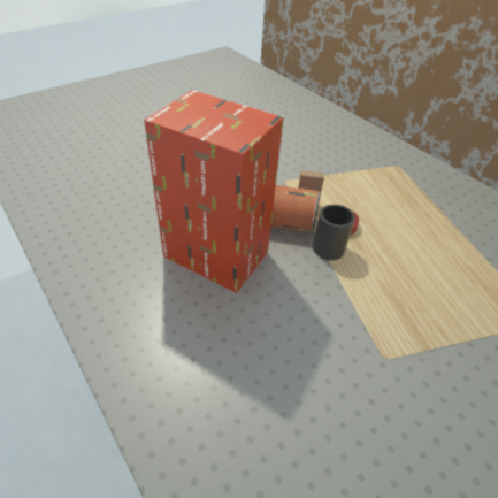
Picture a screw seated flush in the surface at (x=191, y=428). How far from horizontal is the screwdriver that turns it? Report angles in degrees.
around 90°
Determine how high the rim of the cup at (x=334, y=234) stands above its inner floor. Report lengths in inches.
around 3.0 inches
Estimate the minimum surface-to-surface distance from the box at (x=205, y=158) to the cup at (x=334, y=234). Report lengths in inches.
around 3.1 inches
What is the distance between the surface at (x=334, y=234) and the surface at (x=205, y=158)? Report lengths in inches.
around 10.4 inches
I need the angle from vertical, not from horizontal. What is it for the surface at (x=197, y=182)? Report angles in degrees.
around 0°
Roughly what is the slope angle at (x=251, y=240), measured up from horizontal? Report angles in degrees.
around 90°
